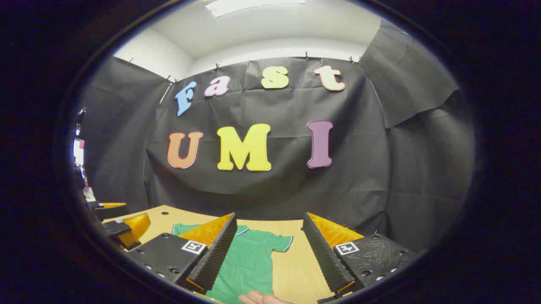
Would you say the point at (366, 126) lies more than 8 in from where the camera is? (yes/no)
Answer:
yes
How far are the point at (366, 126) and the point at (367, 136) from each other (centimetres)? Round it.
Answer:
5 cm
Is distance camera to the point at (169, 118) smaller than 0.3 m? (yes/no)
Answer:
no
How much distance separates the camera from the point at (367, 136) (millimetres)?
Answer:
487 mm
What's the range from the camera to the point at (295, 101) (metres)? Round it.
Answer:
0.58 m
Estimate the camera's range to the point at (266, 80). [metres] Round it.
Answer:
0.60 m
